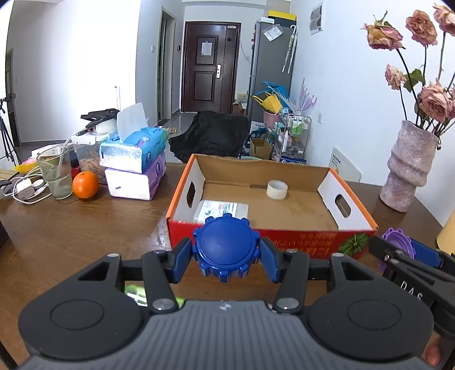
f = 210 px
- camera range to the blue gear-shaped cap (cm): 13.5
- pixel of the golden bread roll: not found
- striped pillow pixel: striped pillow not found
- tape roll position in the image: (x=276, y=189)
